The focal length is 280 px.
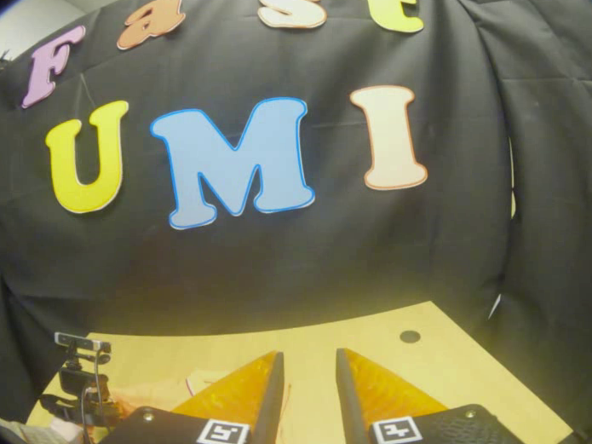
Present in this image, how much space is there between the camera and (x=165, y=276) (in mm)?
651

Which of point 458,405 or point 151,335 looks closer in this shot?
point 458,405

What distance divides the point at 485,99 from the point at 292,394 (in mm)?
1006

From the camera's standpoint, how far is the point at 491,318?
0.664m

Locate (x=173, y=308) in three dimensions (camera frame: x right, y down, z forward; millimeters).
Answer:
(-347, 271, 673)

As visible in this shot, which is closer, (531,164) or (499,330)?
(531,164)

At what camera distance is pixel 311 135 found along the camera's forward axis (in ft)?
2.083

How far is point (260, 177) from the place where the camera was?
2.086 ft

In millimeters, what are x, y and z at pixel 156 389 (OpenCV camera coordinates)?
(-322, 421, 442)

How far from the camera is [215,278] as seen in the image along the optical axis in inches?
26.33

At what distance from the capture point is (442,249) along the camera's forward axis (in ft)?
2.290

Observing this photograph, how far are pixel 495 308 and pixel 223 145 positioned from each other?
95.5 centimetres

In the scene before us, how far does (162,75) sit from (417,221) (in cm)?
83.6

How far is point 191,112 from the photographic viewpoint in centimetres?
58.5

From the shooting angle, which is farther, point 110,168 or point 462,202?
point 462,202

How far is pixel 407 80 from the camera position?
2.058 ft

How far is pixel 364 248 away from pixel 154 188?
0.563 metres

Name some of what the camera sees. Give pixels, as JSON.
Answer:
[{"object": "stand", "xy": [81, 375]}]
